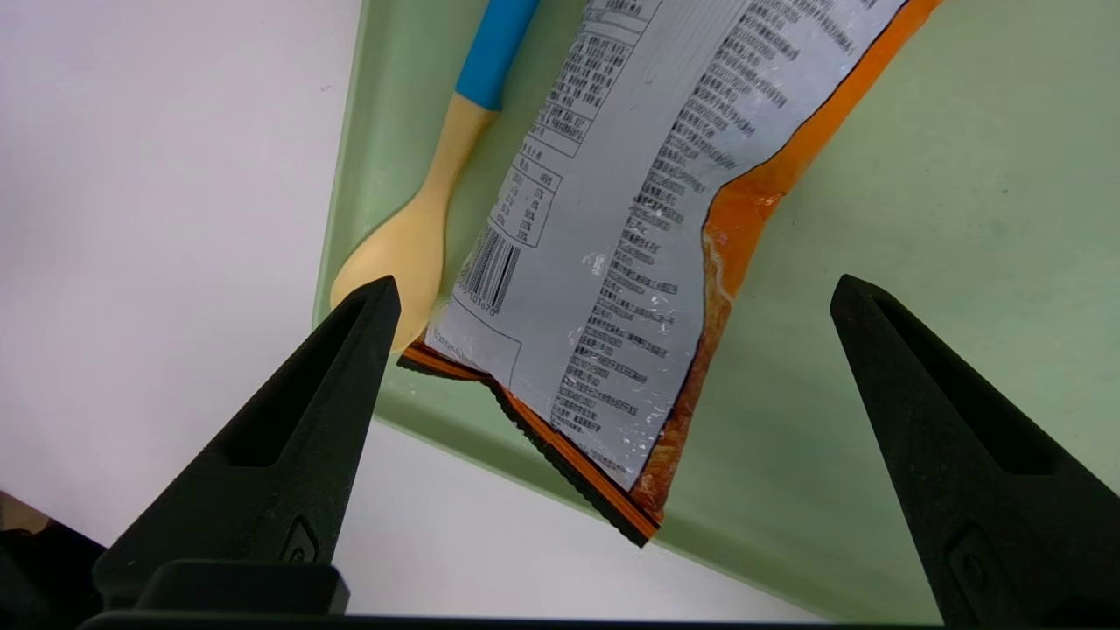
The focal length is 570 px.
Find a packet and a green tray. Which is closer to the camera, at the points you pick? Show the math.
Packet: at (710, 88), depth ≈ 12.4 cm
Green tray: at (950, 204), depth ≈ 16.5 cm
Depths: 12.4 < 16.5
Closer to the camera: packet
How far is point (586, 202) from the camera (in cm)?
13.7
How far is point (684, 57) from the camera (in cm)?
12.5
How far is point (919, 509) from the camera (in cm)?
8.7
